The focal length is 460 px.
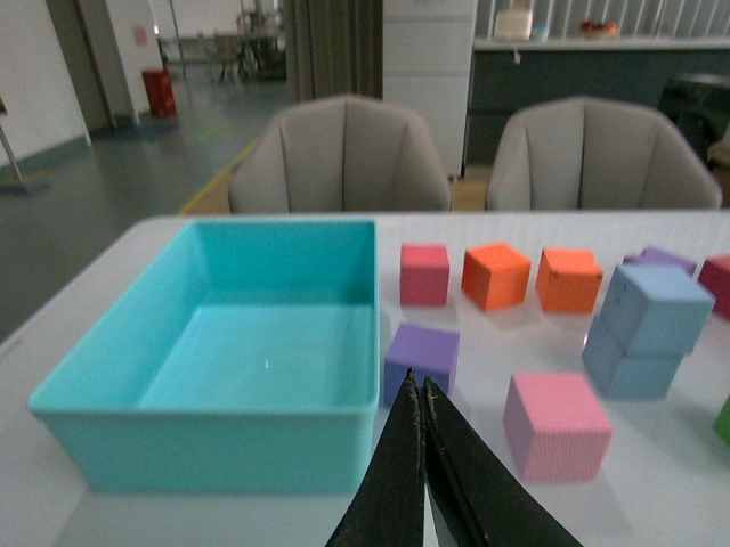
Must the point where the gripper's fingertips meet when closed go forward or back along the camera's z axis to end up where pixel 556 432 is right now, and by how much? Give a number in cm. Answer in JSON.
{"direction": "forward", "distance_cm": 22.8}

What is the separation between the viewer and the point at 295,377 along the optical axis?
474mm

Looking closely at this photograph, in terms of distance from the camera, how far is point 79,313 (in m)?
0.587

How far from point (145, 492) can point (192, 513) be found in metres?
0.043

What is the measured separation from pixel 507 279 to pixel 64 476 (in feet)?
1.600

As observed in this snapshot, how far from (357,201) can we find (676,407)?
29.42 inches

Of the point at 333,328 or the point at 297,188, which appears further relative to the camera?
the point at 297,188

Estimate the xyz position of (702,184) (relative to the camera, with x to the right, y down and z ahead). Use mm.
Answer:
(704, -199, 940)

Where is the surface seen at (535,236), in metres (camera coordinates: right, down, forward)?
(0.292, -0.074, 0.778)

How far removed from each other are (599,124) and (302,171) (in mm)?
676

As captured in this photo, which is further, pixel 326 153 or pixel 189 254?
pixel 326 153

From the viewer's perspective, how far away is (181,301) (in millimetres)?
535

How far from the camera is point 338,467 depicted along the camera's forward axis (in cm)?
32.9

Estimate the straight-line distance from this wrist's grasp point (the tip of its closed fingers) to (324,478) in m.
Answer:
0.271

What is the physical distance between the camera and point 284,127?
1.001 metres

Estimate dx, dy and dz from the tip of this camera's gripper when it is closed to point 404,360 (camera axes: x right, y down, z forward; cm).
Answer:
(2.5, 4.9, 29.5)

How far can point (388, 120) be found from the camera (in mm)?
998

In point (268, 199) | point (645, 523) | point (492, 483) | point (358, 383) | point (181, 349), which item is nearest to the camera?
point (492, 483)

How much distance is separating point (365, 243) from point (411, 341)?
19.1cm

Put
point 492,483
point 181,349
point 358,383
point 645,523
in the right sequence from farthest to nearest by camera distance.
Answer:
1. point 181,349
2. point 358,383
3. point 645,523
4. point 492,483

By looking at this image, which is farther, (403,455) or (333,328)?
(333,328)

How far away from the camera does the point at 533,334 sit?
53.5 cm

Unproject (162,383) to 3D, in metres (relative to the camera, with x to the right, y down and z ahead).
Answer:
(-0.208, 0.107, 0.466)

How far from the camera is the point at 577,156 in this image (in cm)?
102.9

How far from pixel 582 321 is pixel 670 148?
0.667 metres

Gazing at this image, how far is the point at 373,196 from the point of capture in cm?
102.6

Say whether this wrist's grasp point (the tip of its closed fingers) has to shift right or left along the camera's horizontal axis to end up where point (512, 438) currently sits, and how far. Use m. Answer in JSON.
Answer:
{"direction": "right", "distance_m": 0.116}
